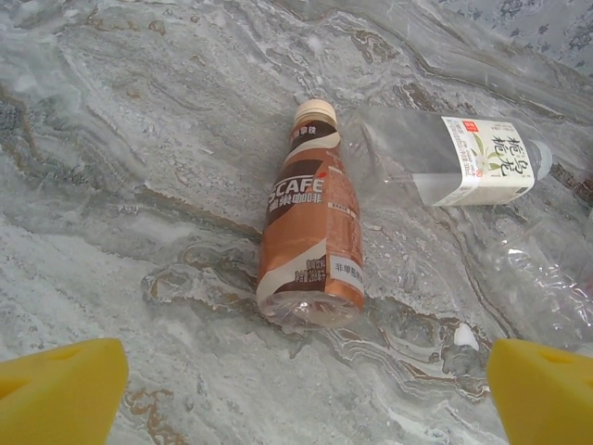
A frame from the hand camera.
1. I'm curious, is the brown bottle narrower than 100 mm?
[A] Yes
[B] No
A
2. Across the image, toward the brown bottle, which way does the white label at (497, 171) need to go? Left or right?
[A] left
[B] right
A
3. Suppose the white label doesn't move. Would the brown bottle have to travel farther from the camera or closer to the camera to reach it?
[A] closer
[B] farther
B
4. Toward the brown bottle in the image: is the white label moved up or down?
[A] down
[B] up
A
